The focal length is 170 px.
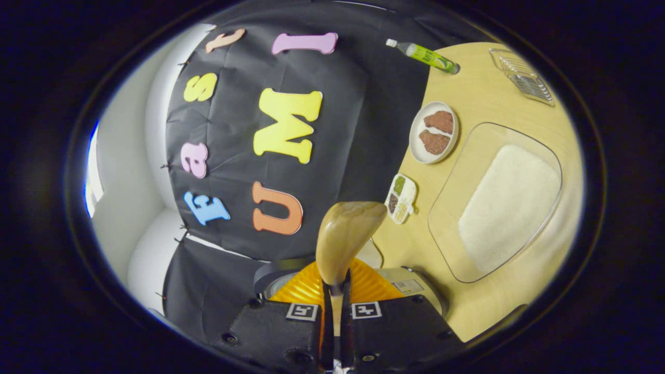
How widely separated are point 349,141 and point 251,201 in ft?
1.944

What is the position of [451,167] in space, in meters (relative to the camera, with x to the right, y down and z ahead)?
(0.303, -0.068, 0.344)

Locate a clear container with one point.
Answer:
(506, 208)

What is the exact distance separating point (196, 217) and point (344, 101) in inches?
45.96

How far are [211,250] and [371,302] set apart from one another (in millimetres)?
1297

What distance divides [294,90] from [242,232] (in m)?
0.897

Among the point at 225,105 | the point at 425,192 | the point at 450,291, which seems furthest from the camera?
the point at 225,105

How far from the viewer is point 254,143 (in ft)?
2.290

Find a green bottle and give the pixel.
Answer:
[426,55]

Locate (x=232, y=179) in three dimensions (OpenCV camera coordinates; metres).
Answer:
(-0.521, -0.068, 0.756)

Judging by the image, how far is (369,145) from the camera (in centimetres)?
67.5

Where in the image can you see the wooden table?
(483, 98)

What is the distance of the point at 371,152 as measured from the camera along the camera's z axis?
2.265 ft

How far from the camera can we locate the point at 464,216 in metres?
0.274

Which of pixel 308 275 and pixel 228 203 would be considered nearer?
pixel 308 275

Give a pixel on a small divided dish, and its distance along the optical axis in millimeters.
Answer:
[401,198], 548 millimeters

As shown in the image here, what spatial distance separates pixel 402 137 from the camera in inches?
25.51

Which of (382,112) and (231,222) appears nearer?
(382,112)

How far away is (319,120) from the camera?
64.7 centimetres

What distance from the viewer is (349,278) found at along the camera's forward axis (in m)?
0.094

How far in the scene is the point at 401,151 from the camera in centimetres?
67.8

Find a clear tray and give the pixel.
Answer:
(522, 78)
